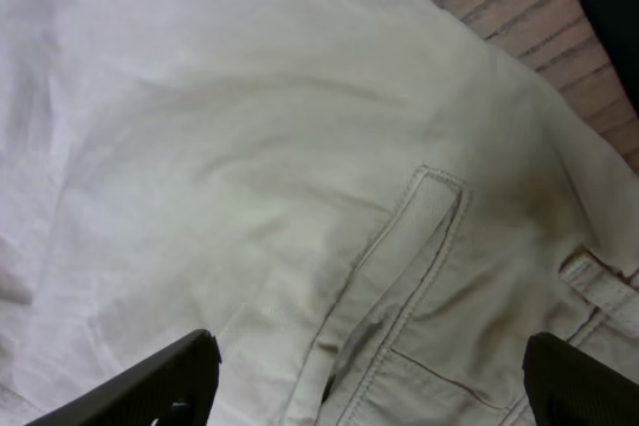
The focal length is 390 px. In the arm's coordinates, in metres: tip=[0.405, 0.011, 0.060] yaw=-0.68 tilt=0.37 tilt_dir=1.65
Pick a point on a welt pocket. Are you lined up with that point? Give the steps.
Welt pocket: at (410, 260)
Where the gripper would land: (412, 272)
Error right in the picture ≈ -0.002 m
Error up in the picture ≈ 0.005 m
Picture right, in the arm's axes = (cos(yaw), sin(yaw)) = (cos(-0.68), sin(-0.68)) = (0.778, -0.629)
Picture up, in the arm's axes = (-sin(yaw), cos(yaw)) = (0.629, 0.778)
Move = error right × picture right + error up × picture up = -0.002 × (0.778, -0.629) + 0.005 × (0.629, 0.778) = (0.002, 0.005) m
Goal = tip + move = (0.405, 0.011) + (0.002, 0.005) = (0.407, 0.016) m
Length of the move = √(0.002² + 0.005²) = 0.005 m
Lined up (within 0.02 m)? 0.005 < 0.02, so yes
